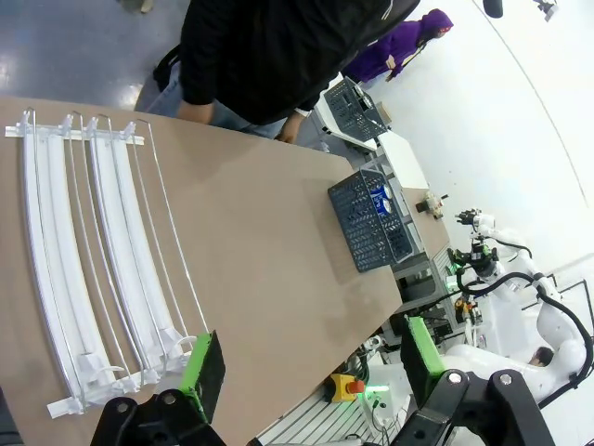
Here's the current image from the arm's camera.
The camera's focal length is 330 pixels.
Compare the depth of the point at (472, 313) and the point at (46, 163). Which is farther? Reply in plain English.
=> The point at (472, 313) is deeper.
the point at (262, 158) further than 0.6 m from cam
=> Yes
Out of the point at (72, 199) and the point at (171, 278), which one is the farther away? Reply in plain English.
=> The farther one is the point at (171, 278).
Which one is more distant from the lens: the point at (34, 308) or the point at (98, 47)? Reply in plain English.
=> The point at (98, 47), it's more distant.
I need the actual distance from the point at (98, 47) to the point at (46, 163), not the on-screen one. Roughly is fine. Reply in plain English.
=> Estimated: 2.09 m.
Q: distance between the point at (171, 278) and the point at (262, 158)? Roughly is fine. Reply in plain English.
=> Looks like 0.42 m.
